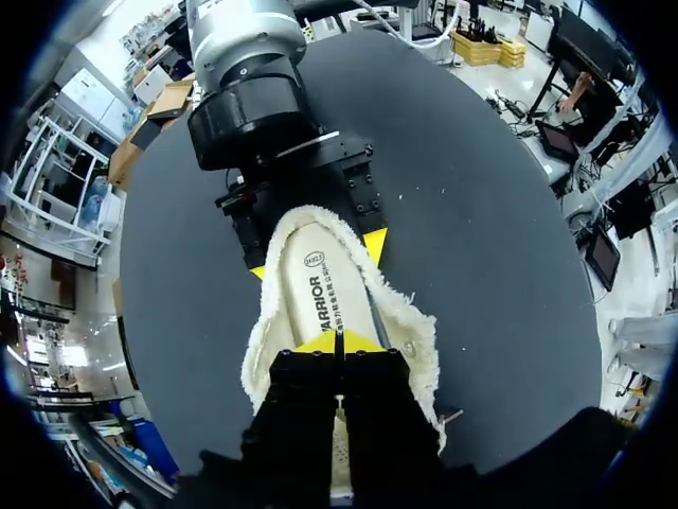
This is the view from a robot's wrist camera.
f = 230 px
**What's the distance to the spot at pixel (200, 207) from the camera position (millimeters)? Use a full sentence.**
Measured from the camera, the spot at pixel (200, 207) is 252 mm away.

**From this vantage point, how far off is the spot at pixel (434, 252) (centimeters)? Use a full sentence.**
The spot at pixel (434, 252) is at a depth of 18.5 cm.

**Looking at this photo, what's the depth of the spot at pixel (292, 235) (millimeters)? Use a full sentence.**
The distance between the lens and the spot at pixel (292, 235) is 177 mm.

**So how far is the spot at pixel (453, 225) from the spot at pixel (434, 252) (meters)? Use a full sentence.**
The spot at pixel (453, 225) and the spot at pixel (434, 252) are 0.033 m apart.

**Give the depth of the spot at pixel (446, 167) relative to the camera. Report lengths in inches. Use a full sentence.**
The spot at pixel (446, 167) appears at a camera distance of 7.9 in.

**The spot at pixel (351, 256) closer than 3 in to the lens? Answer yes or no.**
no

